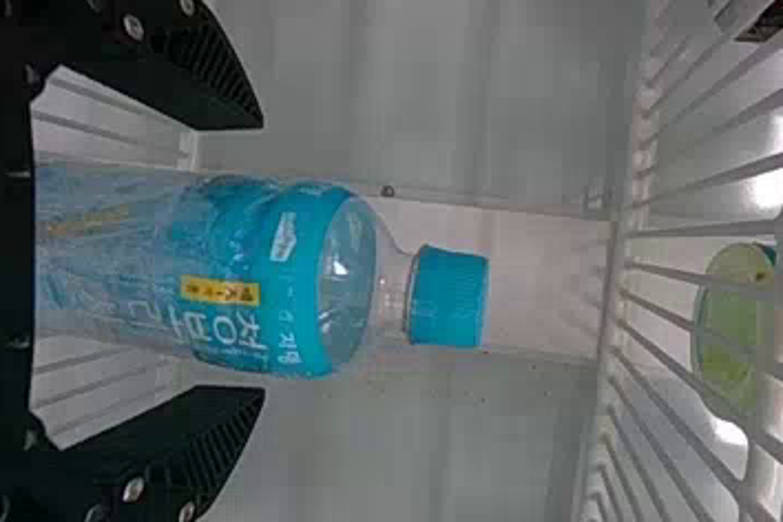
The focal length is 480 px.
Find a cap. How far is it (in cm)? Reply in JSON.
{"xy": [450, 282], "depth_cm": 14.5}
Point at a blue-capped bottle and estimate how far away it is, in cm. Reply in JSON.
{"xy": [242, 273], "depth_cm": 13.0}
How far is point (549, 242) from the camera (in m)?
0.289
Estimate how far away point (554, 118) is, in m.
0.297
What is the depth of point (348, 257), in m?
0.139
